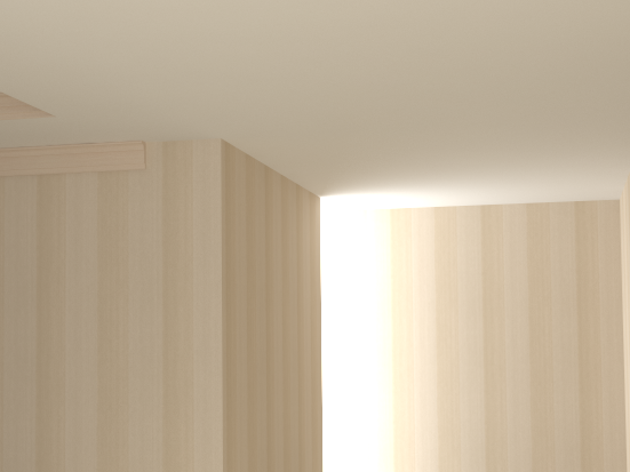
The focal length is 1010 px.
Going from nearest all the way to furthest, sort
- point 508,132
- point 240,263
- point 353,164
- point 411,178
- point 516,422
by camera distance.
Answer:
1. point 508,132
2. point 240,263
3. point 353,164
4. point 411,178
5. point 516,422

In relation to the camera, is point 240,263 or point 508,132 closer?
point 508,132

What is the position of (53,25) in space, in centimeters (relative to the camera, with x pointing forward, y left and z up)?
(307, 77, 62)

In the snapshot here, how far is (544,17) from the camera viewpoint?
9.77ft

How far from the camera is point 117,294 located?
471 centimetres

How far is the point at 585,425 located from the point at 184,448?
3109 millimetres

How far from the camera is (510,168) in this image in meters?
5.47

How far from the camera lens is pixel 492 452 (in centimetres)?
667

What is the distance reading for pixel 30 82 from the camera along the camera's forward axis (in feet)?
12.2

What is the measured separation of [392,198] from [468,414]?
5.09 ft

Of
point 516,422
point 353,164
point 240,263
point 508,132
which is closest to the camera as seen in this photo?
point 508,132

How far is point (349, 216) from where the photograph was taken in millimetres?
7081

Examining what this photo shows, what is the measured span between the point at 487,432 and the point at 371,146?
2674 millimetres

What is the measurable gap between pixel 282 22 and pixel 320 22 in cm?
11

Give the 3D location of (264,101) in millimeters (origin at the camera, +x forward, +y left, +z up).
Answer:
(3974, 192, 520)

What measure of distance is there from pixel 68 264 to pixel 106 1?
7.07 ft

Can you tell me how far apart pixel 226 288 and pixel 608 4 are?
236 cm

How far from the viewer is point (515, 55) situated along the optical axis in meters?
3.36

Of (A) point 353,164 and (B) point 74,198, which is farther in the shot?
(A) point 353,164

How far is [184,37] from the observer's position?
3.17m

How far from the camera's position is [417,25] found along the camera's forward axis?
10.0 feet

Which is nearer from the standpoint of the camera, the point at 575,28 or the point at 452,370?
the point at 575,28

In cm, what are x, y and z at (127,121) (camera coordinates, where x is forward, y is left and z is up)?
(433, 78, 48)
